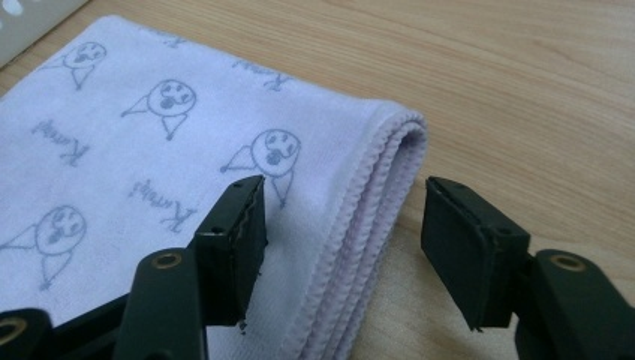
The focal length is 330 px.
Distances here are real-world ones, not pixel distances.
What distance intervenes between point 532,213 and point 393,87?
0.078m

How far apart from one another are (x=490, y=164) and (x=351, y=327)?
0.273 feet

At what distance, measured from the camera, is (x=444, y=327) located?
0.102 meters

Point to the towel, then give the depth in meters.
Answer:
(149,128), 0.121 meters

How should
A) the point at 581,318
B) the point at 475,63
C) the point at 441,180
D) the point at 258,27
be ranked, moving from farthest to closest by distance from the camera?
the point at 258,27
the point at 475,63
the point at 441,180
the point at 581,318

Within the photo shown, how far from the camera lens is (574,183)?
0.119m

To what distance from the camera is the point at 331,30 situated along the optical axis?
6.96 inches

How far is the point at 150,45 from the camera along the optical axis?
5.43 inches

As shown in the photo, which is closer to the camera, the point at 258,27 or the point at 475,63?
the point at 475,63

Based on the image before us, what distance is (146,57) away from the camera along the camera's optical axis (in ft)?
0.444

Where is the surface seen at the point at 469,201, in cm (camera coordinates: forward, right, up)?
(7.9, 3.7, -0.5)

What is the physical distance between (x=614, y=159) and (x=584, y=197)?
22 mm

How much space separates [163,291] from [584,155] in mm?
149

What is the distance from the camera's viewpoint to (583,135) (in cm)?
12.8

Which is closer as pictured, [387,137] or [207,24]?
[387,137]

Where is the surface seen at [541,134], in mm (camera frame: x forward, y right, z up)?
(131, 91, 18)

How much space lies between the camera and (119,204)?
0.110 metres

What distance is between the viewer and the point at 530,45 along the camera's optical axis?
0.507ft
